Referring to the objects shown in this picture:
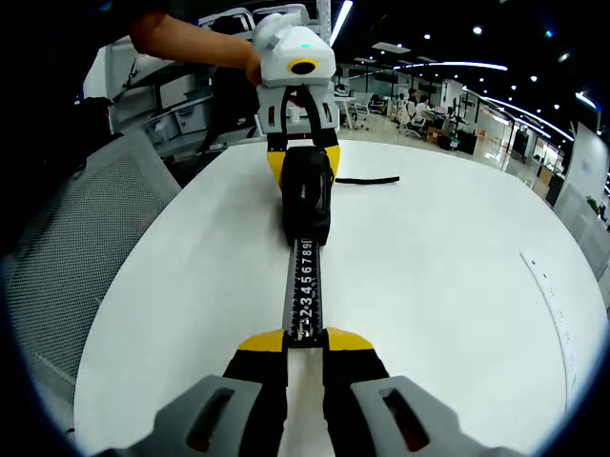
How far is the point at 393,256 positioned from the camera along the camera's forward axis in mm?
193

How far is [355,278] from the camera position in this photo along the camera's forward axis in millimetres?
174

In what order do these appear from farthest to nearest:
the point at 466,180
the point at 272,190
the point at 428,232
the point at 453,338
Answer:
1. the point at 466,180
2. the point at 272,190
3. the point at 428,232
4. the point at 453,338

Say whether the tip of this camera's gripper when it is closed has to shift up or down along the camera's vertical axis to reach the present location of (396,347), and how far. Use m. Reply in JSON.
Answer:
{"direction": "down", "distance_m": 0.022}

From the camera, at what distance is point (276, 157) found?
0.20 m

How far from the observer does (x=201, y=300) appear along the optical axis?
15.5cm

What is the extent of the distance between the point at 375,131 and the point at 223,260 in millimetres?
4384

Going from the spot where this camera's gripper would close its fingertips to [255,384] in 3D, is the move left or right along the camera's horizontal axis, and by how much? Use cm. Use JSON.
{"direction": "left", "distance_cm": 2.3}

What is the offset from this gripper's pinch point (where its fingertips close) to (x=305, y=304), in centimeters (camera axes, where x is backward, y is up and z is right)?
(-1.2, 1.3, -0.6)

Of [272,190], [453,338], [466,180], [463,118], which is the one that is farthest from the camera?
[463,118]

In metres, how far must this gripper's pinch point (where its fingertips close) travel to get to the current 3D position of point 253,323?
0.05

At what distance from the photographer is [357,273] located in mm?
178

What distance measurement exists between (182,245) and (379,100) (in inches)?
251.66

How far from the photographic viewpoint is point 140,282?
6.38 inches

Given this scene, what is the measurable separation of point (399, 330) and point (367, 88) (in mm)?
6327

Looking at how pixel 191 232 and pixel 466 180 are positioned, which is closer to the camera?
pixel 191 232

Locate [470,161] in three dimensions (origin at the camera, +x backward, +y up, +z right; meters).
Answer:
(-0.495, 0.258, 0.559)

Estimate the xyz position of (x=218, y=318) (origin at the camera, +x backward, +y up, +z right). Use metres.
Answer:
(-0.143, -0.068, -0.074)

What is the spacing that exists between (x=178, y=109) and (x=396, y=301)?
156.4cm

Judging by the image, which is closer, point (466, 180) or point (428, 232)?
point (428, 232)

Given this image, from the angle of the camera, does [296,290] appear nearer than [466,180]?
Yes

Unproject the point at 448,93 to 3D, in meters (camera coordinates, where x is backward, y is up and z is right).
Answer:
(-3.622, 4.084, 4.006)

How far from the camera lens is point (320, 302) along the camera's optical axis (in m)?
0.14

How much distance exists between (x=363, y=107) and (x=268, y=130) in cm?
447.8

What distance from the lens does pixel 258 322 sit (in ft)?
0.47

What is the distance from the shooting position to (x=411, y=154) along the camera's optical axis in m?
0.45

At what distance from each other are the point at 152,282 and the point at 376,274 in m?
0.23
